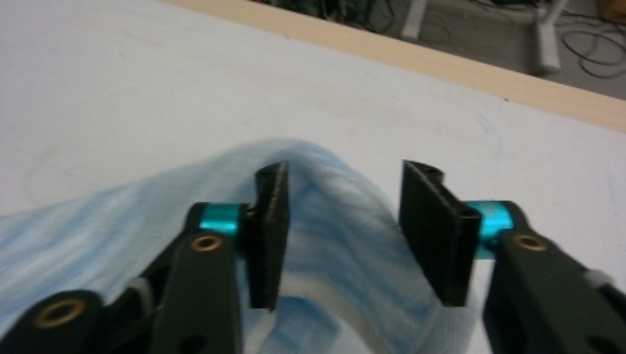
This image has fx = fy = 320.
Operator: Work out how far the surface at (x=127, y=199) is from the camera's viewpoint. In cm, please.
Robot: approximately 19.3 centimetres
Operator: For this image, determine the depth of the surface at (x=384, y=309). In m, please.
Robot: approximately 0.140 metres
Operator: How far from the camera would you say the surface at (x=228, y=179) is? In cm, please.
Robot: approximately 20.3 centimetres
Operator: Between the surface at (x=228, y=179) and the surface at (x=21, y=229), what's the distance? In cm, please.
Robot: approximately 11.7 centimetres
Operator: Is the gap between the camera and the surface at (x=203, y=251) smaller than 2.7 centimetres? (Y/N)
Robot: N
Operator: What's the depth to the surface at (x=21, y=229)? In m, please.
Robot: approximately 0.180 metres
